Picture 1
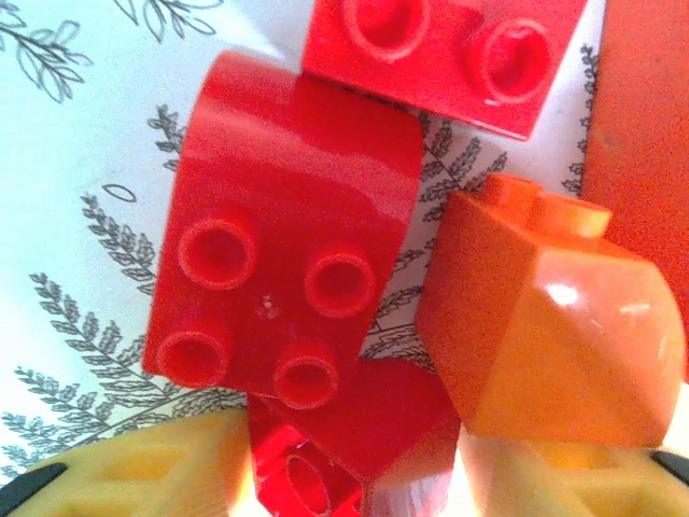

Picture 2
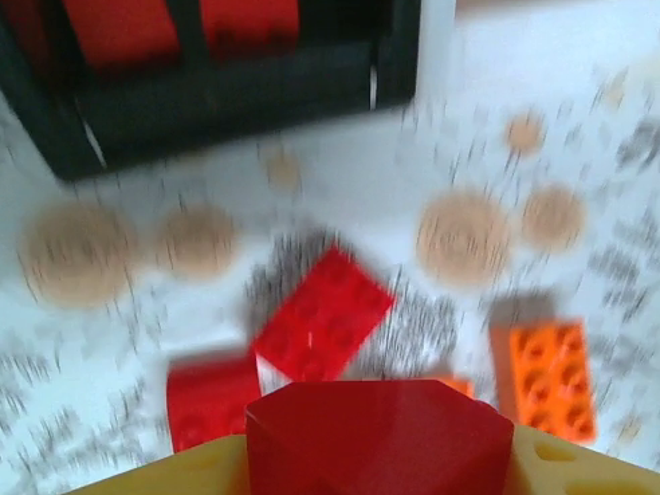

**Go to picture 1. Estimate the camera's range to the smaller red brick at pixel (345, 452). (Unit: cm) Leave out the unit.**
6.9

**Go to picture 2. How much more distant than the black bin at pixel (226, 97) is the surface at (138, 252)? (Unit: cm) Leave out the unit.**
3.2

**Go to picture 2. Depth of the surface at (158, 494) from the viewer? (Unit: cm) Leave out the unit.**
7.1

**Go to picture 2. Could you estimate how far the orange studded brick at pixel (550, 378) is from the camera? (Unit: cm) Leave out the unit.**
19.4

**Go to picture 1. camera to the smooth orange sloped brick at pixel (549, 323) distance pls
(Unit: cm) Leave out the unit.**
5.6

